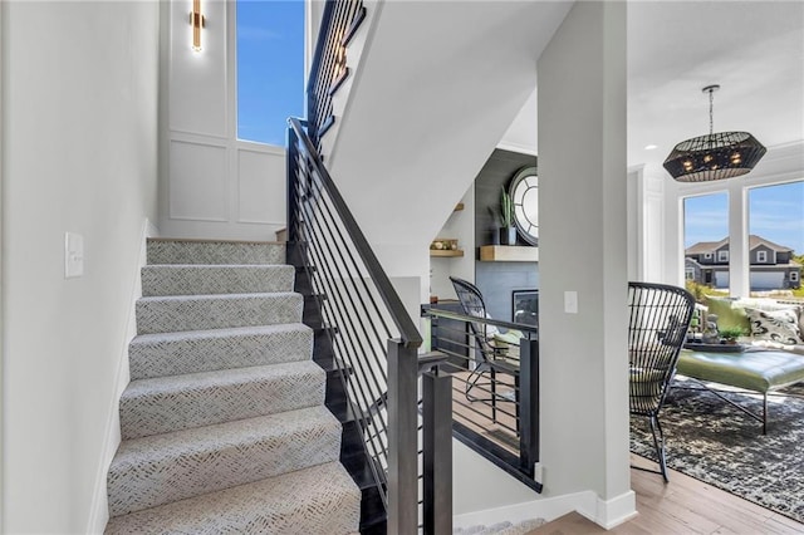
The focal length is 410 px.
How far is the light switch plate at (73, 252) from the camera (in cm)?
106.6
